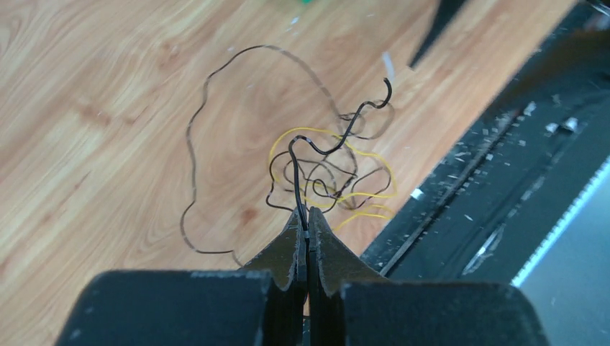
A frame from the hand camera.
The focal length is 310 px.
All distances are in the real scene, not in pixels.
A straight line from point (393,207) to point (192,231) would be 20.6cm long.
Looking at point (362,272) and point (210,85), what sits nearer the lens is point (362,272).
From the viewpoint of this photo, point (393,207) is 33.1cm away.
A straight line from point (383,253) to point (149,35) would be 32.1cm long.
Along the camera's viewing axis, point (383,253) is 34.3cm out.
